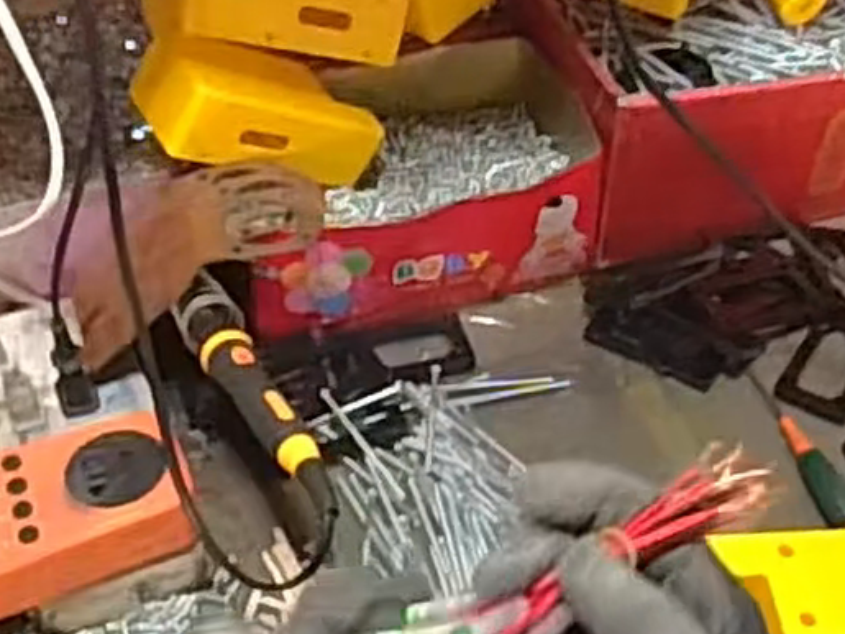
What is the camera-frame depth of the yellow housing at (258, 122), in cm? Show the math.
Opposite edges: (131, 89), (384, 135)
Actual size parallel to the image plane ≈ 14.1 cm
Size in the image = √((384 - 131)² + (135 - 89)²) = 257 px
Focal length ≈ 1170 px
Depth = focal length × actual size / size in the image = 1170 × 14.1 / 257 = 64.2 cm
